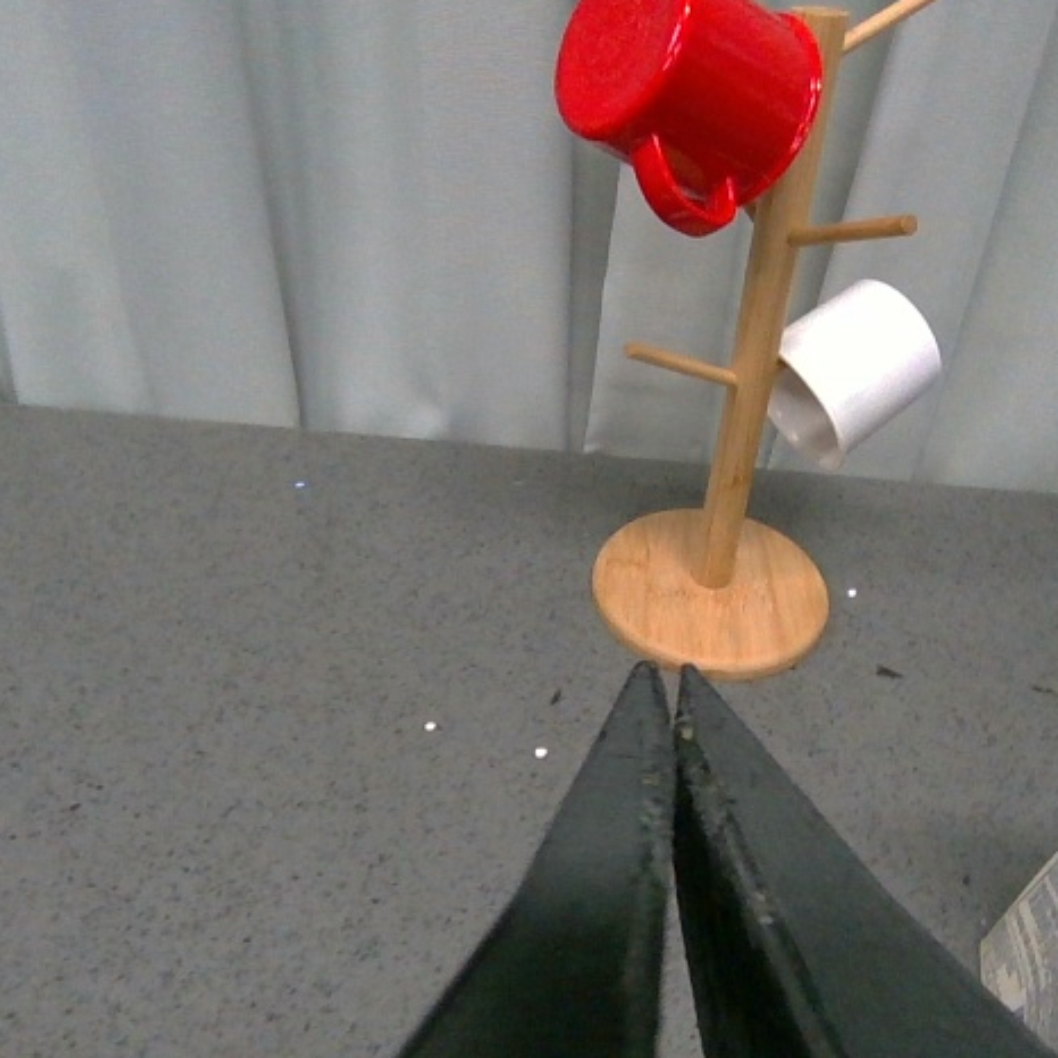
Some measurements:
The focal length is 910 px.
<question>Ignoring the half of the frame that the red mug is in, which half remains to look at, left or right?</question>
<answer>left</answer>
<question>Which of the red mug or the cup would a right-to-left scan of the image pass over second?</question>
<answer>the red mug</answer>
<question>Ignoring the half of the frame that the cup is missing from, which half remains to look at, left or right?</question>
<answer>right</answer>
